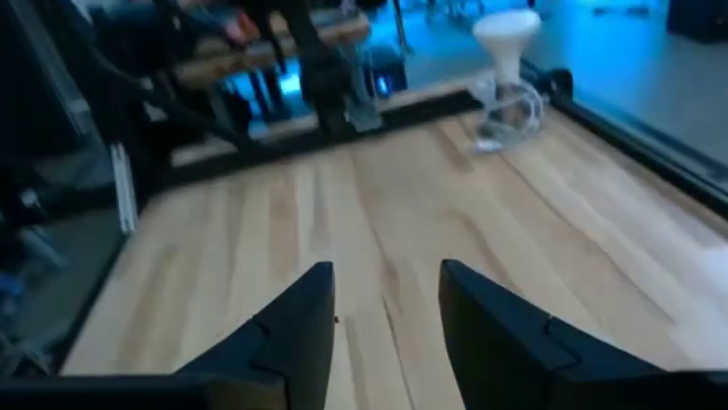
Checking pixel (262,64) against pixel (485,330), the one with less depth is pixel (485,330).
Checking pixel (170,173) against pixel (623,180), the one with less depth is pixel (623,180).
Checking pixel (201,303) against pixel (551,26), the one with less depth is pixel (201,303).
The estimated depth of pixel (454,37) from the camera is 396.5 cm.
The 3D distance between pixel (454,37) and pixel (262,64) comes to 276.7 cm.
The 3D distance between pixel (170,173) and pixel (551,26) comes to 404.8 cm.
